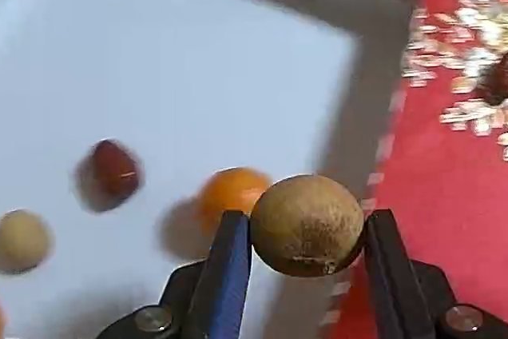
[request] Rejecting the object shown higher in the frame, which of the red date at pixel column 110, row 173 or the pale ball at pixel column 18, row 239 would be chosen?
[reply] the pale ball
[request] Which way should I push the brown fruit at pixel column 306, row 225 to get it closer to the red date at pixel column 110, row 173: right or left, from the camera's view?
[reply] left
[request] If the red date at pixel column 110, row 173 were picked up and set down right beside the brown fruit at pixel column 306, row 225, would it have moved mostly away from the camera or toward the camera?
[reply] toward the camera
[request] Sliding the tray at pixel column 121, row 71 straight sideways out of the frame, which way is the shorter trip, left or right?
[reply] left
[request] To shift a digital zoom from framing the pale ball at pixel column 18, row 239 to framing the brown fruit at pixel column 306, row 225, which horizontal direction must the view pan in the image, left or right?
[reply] right
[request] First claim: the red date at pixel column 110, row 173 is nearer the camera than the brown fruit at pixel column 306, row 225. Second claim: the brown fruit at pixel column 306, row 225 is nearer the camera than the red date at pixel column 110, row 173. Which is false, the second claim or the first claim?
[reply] the first claim
